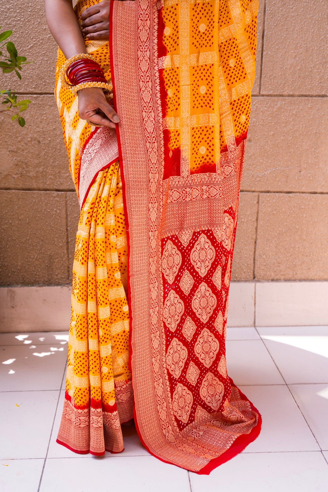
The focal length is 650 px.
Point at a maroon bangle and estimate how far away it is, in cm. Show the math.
Position in the image: (85, 72)
Opposite edges: (66, 72), (103, 72)
Size in the image = 103 - 66 = 37 px
True size ≈ 7.5 cm
Distance from the camera = focal length · true size / size in the image = 650 · 7.5 / 37 = 131.8 cm
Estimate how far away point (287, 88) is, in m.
1.945
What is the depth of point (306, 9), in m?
1.891
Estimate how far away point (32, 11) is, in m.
1.843
